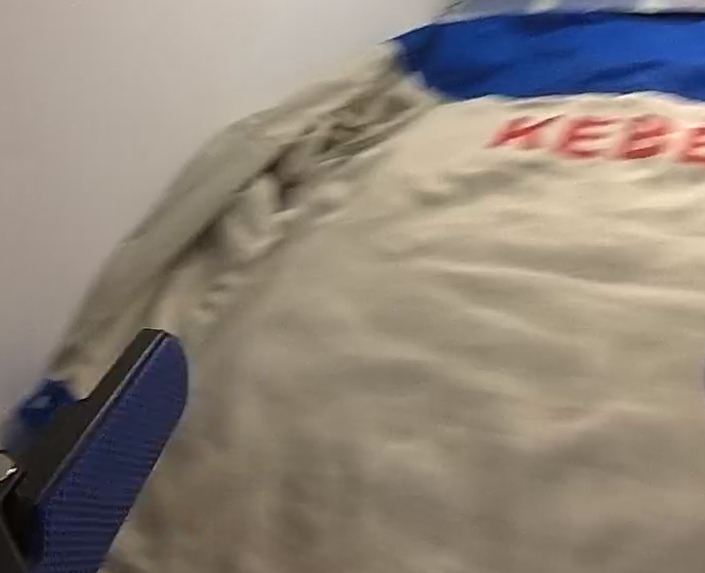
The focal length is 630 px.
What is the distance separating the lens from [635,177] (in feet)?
1.371

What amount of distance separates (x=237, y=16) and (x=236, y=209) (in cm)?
15.7

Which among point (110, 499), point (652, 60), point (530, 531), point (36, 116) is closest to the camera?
point (110, 499)

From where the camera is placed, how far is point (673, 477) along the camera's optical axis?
0.916ft

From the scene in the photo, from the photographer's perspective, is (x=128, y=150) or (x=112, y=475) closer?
(x=112, y=475)

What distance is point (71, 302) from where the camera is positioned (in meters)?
0.410

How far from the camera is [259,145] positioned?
52.5cm

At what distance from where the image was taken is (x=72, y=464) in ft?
0.275

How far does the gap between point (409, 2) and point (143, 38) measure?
0.355 m

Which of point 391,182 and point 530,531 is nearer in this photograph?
point 530,531

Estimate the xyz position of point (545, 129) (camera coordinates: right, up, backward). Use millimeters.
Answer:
(157, 126, -488)

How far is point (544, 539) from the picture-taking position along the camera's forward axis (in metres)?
0.284

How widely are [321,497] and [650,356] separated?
0.199 metres

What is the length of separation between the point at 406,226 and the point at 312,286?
8.4cm

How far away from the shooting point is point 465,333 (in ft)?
1.266

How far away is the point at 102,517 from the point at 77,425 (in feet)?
0.049

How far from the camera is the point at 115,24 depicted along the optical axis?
38.6 cm

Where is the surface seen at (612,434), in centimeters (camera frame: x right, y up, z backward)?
(13.2, -8.2, -30.8)

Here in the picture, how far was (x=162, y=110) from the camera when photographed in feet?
1.437

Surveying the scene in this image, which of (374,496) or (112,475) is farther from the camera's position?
(374,496)

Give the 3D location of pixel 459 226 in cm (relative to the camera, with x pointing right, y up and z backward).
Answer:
(7.7, 4.3, -45.2)

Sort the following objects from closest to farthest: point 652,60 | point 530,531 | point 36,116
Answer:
point 530,531 < point 36,116 < point 652,60

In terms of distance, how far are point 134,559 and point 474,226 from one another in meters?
0.324
